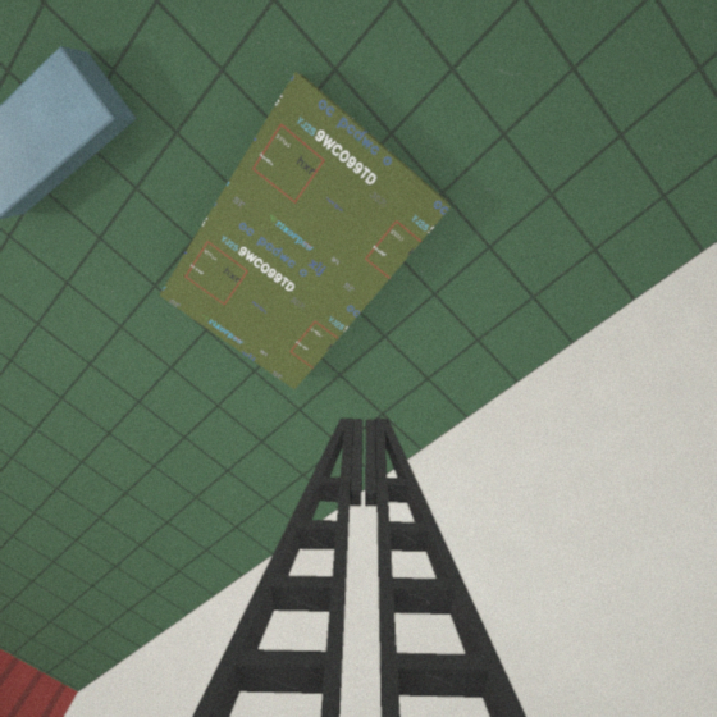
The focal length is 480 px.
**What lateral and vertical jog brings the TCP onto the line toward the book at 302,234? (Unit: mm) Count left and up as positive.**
[43, 1]

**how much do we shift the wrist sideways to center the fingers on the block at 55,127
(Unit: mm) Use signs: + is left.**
194

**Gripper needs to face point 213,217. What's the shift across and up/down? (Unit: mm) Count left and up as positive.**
[104, 12]

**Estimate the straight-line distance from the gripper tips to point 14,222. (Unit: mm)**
368

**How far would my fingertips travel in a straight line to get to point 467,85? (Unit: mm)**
260

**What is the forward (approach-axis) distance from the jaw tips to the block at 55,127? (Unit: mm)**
224

